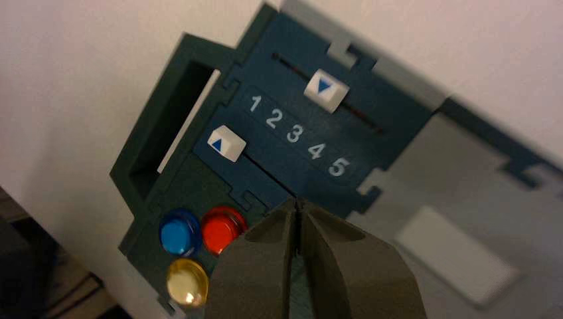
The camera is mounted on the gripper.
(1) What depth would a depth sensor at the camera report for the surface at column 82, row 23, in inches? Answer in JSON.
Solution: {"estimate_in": 12.5}
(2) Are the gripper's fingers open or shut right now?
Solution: Closed, or nearly so
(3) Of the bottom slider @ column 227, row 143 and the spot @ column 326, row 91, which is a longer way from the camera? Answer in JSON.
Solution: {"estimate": "bottom slider"}
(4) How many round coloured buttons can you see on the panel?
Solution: Three
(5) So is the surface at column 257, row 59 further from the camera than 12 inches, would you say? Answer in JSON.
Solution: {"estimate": false}
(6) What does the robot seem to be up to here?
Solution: It seems to be reaching toward a panel of sliders and buttons, perhaps to operate one of them.
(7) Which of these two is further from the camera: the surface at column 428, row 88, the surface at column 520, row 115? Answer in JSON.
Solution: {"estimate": "surface at column 520, row 115"}
